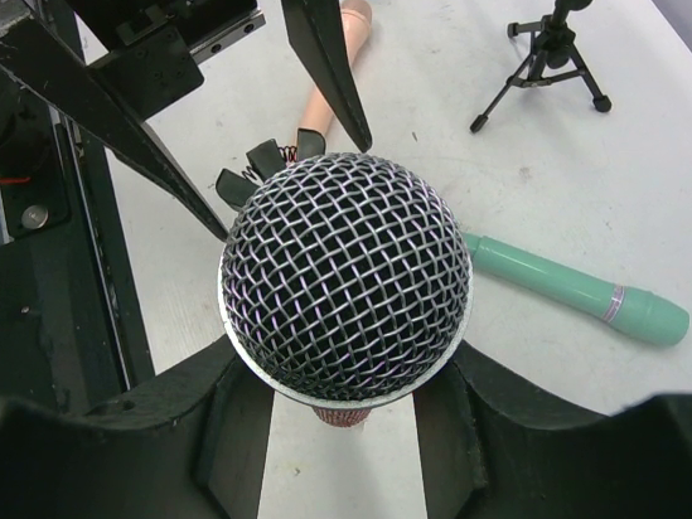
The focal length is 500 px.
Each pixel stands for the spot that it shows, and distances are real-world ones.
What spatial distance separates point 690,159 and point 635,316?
218 millimetres

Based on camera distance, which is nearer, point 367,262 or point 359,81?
point 367,262

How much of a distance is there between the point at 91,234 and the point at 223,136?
0.608 feet

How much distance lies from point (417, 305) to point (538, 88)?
57.1cm

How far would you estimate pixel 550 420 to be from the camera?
0.066m

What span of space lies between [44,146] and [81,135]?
0.147 ft

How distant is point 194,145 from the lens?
583 millimetres

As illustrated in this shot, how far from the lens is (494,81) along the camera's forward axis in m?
0.585

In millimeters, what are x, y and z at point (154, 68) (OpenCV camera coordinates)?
(-87, -87, 226)

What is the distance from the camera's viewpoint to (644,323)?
44.5 centimetres

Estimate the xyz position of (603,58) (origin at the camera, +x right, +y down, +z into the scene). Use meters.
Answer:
(0.309, -0.242, 0.585)

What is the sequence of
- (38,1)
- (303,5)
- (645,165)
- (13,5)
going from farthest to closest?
(38,1) → (645,165) → (303,5) → (13,5)

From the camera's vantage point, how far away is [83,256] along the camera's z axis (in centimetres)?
54.5

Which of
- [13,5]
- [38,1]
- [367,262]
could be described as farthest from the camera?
[38,1]

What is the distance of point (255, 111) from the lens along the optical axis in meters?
0.594

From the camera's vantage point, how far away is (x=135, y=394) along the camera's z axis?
0.081 metres

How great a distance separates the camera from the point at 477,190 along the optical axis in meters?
0.540

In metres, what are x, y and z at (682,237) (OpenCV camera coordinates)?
(0.351, -0.023, 0.507)

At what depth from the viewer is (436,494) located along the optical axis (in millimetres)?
105

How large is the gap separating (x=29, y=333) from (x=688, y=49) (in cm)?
81.4

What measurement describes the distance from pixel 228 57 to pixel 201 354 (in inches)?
23.59

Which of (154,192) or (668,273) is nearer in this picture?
(668,273)

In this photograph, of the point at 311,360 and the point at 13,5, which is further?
the point at 13,5
